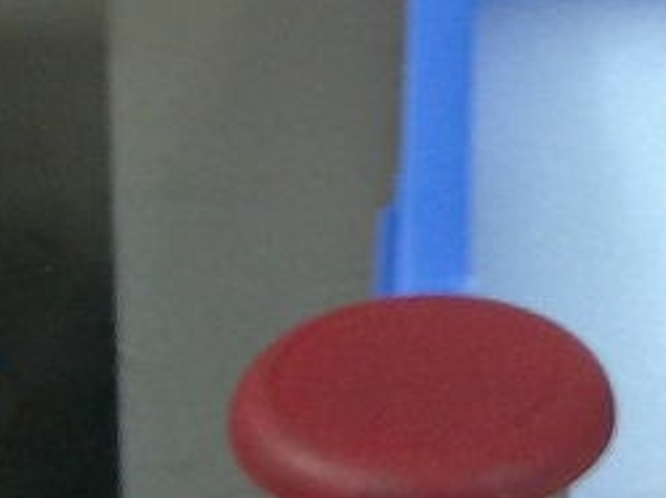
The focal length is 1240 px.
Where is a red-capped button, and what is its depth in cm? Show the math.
Position in the image: (414, 422)
Edges: (230, 422), (611, 422)
Apparent size = 611 - 230 = 381 px
Physical size ≈ 4.0 cm
Distance from the camera = focal length * physical size / apparent size = 1240 * 4.0 / 381 = 13.0 cm
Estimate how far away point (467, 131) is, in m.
0.22
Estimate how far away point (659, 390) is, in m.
0.31
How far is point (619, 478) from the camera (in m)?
0.32
